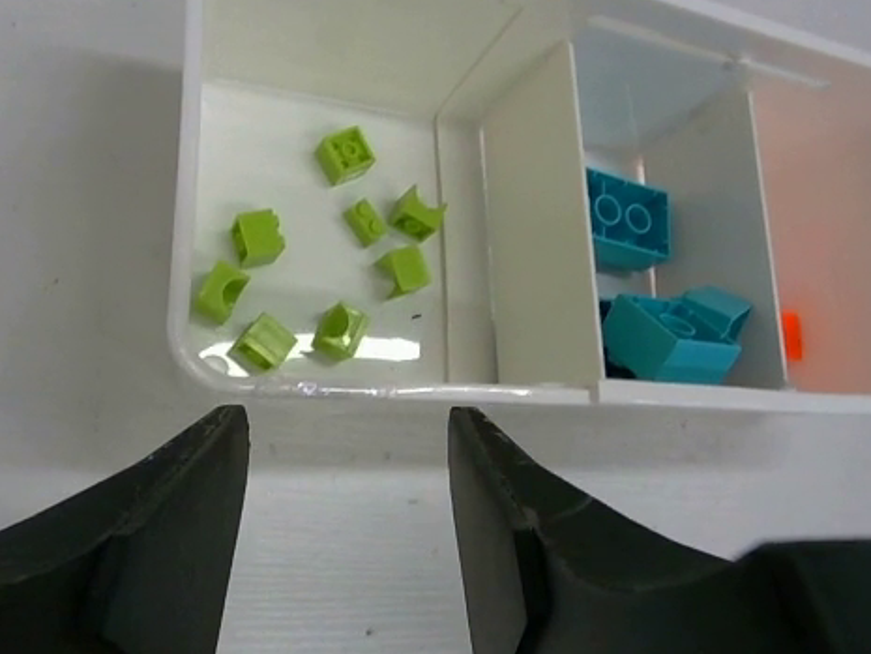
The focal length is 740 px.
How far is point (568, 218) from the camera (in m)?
0.253
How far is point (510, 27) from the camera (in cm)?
25.4
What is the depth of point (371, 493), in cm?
27.0
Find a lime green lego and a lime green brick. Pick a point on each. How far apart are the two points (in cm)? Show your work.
Lime green lego: pixel (347, 158), depth ≈ 27.8 cm
Lime green brick: pixel (341, 327), depth ≈ 26.2 cm
Difference in the image plane ≈ 6.4 cm
Depth difference = 27.8 − 26.2 = 1.6 cm
Distance = √(difference in the image plane² + depth difference²) = √(6.4² + 1.6²) = 6.6 cm
